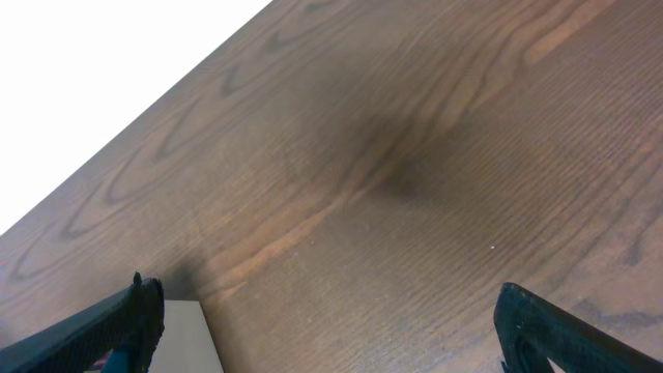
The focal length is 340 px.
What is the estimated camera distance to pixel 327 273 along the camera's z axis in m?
0.33

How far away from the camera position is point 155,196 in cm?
46.1

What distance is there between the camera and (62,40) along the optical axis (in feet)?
1.34

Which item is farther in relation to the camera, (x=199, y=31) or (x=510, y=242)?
(x=199, y=31)

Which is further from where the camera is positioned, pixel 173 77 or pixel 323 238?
pixel 173 77

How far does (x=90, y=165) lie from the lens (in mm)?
540

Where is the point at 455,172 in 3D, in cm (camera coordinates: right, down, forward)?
(12.1, -1.2, 32.1)

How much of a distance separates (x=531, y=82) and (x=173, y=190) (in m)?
0.44

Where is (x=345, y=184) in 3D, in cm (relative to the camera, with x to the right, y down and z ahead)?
(1.8, 0.0, 36.0)

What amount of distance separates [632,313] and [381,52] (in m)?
0.34

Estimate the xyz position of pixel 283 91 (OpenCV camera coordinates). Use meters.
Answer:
(-0.059, -0.122, 0.438)

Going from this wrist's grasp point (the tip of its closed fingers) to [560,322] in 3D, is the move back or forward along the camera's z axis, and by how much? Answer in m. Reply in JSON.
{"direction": "back", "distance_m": 0.024}

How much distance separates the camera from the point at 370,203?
342mm

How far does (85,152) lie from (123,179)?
10.5cm

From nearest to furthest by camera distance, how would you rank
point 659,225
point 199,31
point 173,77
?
point 659,225 < point 199,31 < point 173,77

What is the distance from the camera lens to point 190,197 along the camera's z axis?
1.433 feet

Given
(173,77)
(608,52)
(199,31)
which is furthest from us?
(173,77)

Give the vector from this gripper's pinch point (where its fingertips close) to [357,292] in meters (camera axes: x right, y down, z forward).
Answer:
(0.028, 0.067, 0.222)

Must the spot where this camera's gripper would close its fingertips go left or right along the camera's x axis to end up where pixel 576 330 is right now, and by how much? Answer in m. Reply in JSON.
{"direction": "right", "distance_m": 0.051}

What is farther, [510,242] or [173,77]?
[173,77]

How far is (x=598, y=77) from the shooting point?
302 mm

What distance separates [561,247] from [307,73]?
13.17 inches

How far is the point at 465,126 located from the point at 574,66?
0.364ft

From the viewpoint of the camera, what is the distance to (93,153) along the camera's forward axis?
0.55 m

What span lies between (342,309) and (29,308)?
47.7cm

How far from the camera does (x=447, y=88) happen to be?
35.4 cm

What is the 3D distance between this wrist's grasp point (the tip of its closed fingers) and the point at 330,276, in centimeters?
24.3
